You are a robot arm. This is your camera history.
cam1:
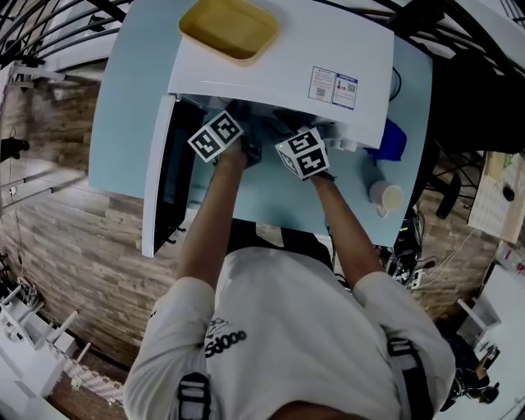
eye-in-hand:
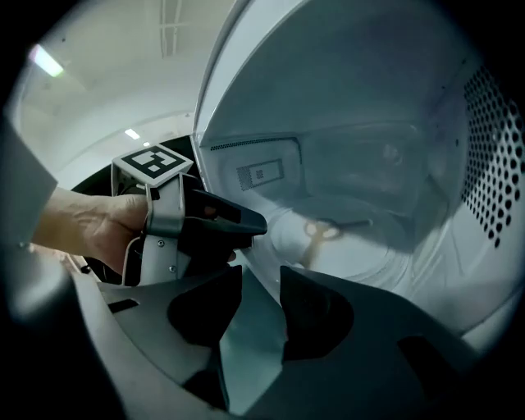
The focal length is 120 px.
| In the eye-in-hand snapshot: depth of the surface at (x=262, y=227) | 15.1 centimetres |
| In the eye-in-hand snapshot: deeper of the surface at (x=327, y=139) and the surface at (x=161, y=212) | the surface at (x=327, y=139) |
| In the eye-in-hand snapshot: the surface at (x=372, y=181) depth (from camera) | 20.8 centimetres |
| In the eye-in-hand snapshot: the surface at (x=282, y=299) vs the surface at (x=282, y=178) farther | the surface at (x=282, y=178) |
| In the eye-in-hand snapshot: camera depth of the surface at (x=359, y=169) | 22.7 centimetres |
